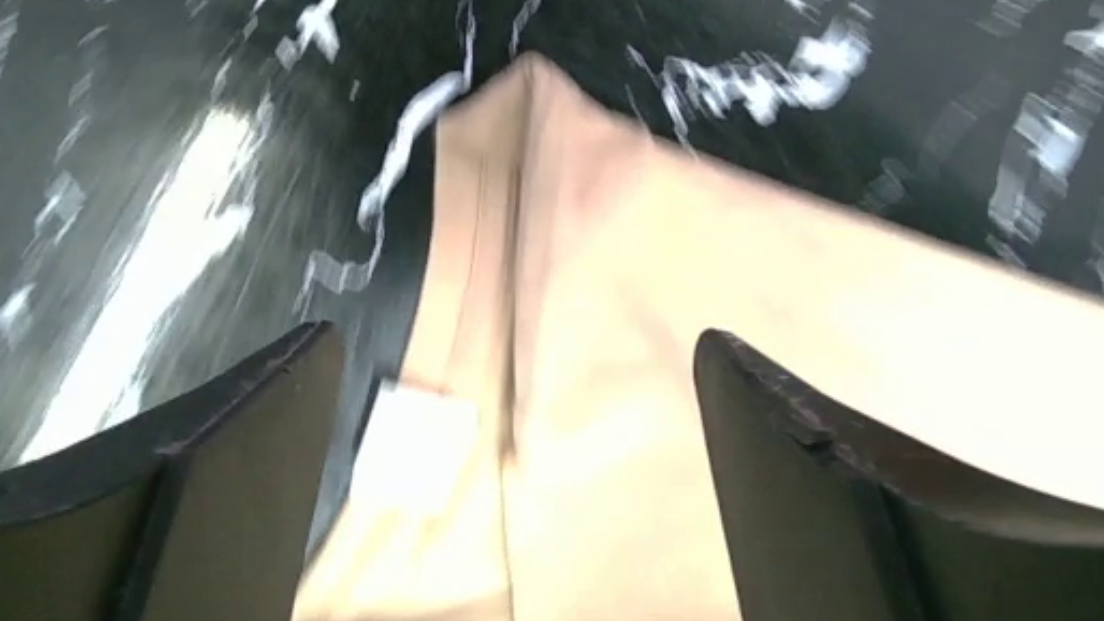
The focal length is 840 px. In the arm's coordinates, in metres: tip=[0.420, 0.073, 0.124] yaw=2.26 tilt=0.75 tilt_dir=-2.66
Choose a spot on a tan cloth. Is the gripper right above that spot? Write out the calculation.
Tan cloth: at (555, 613)
Spot straight below the gripper: (455, 266)
Gap right in the picture ≈ 0.032 m
Gap up in the picture ≈ -0.115 m
Picture right, in the arm's axes = (cos(yaw), sin(yaw)) = (cos(2.26), sin(2.26)) = (-0.636, 0.772)
Picture up, in the arm's axes = (-sin(yaw), cos(yaw)) = (-0.772, -0.636)
Move = gap right × picture right + gap up × picture up = 0.032 × (-0.636, 0.772) + (-0.115) × (-0.772, -0.636) = (0.068, 0.098) m
Goal = tip + move = (0.420, 0.073) + (0.068, 0.098) = (0.488, 0.171) m
Distance to move = √(0.068² + 0.098²) = 0.119 m
Lined up (within 0.02 m)? 0.119 ≥ 0.02, so no
